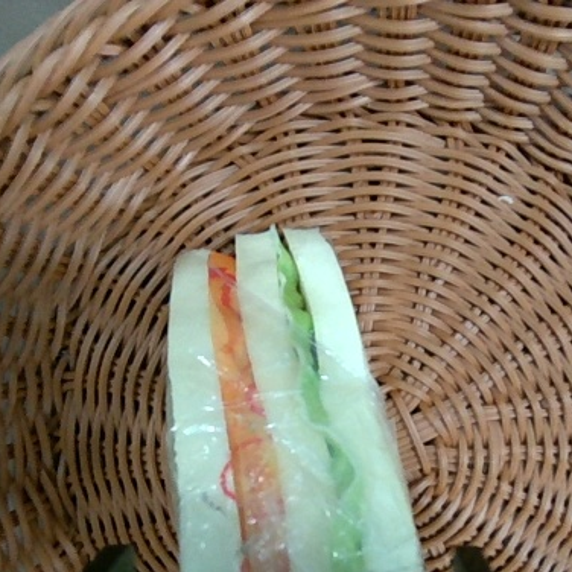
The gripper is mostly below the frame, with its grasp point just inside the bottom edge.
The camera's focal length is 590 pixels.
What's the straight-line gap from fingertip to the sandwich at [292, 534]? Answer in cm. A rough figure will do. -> approx. 5 centimeters
